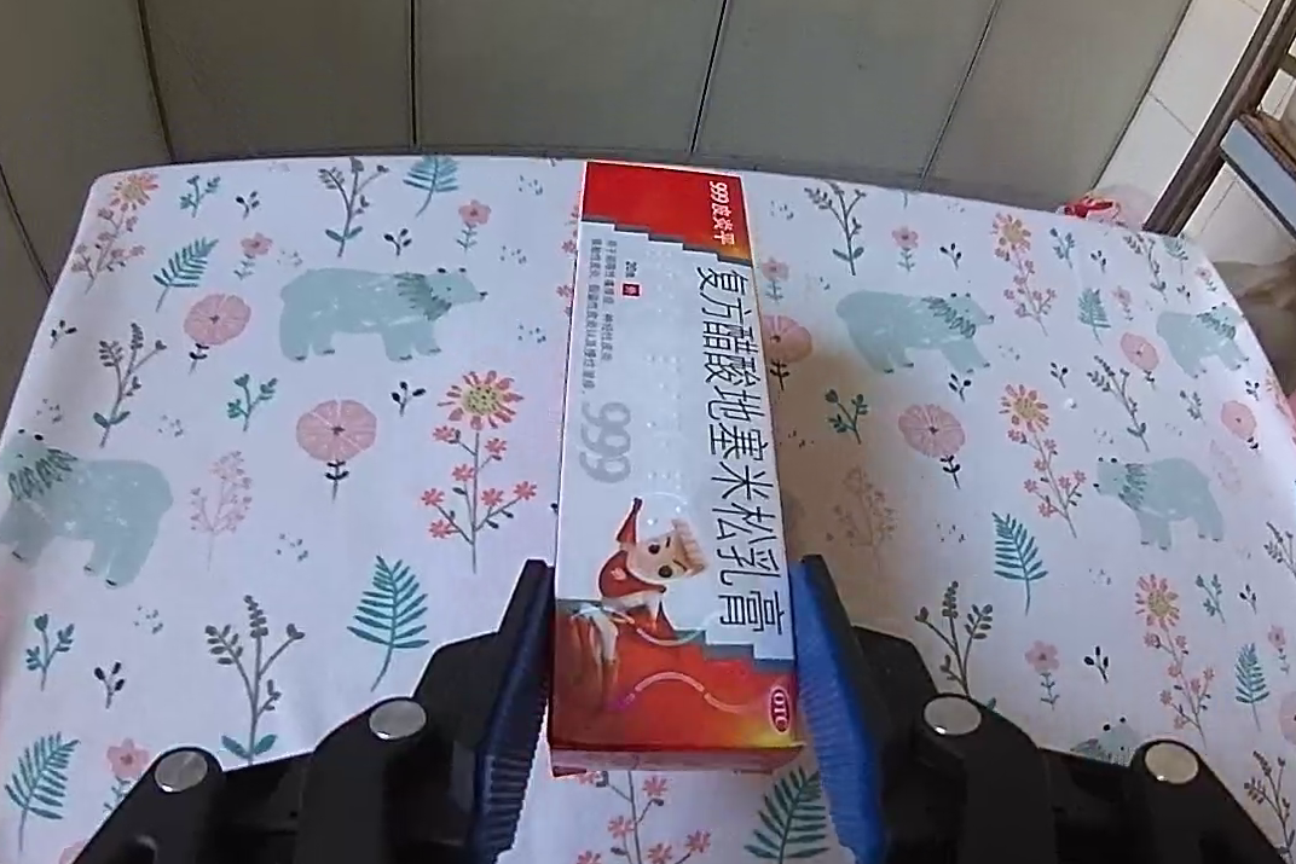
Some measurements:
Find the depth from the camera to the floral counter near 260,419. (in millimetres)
186 millimetres

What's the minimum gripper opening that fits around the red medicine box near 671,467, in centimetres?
3.7 centimetres

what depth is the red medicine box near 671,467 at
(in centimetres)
12.8 centimetres

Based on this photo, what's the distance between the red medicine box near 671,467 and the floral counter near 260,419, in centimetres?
13.0 centimetres

